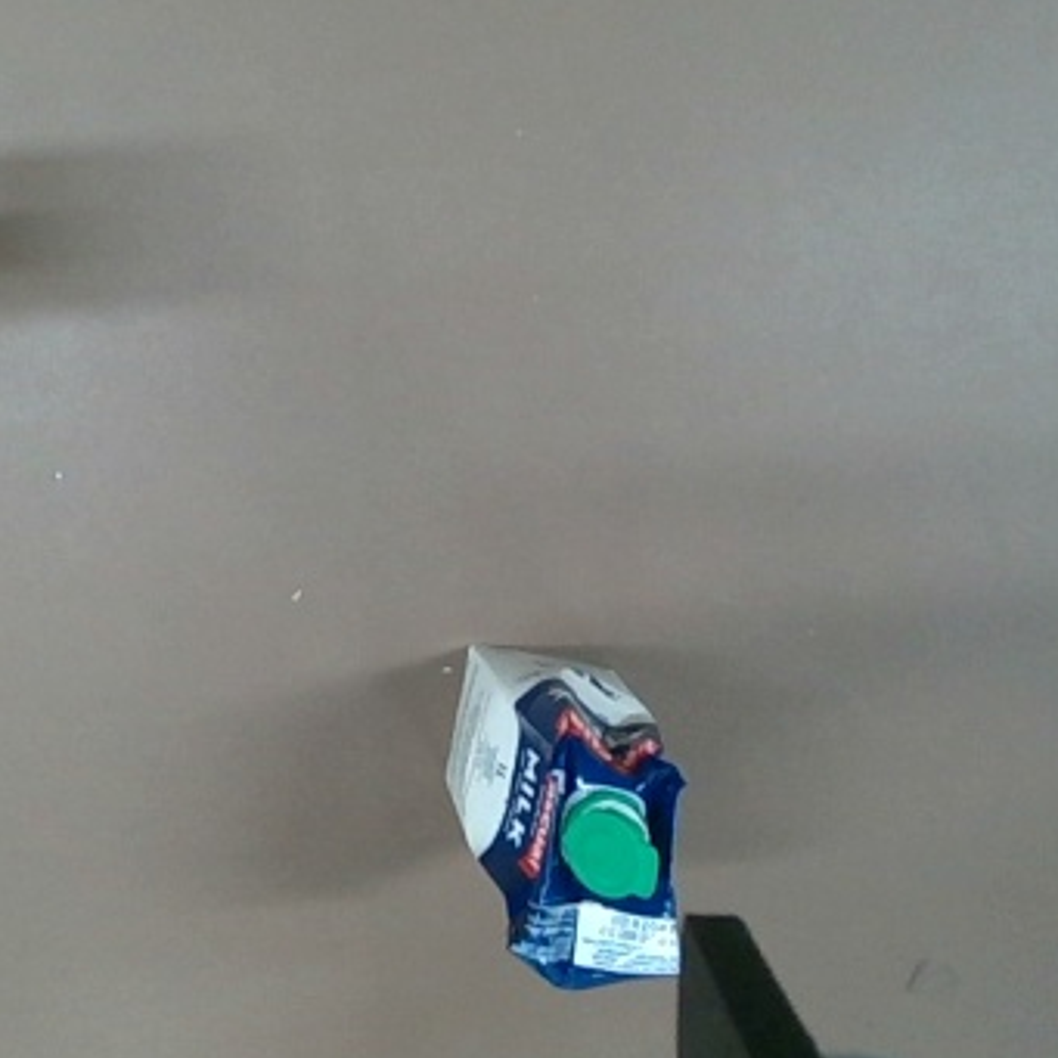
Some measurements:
Would a ruler show the round green cap as wider than 0.01 m? Yes or no?
Yes
I want to know how far the round green cap is from the camera. Measure in m. Digits only.
0.407
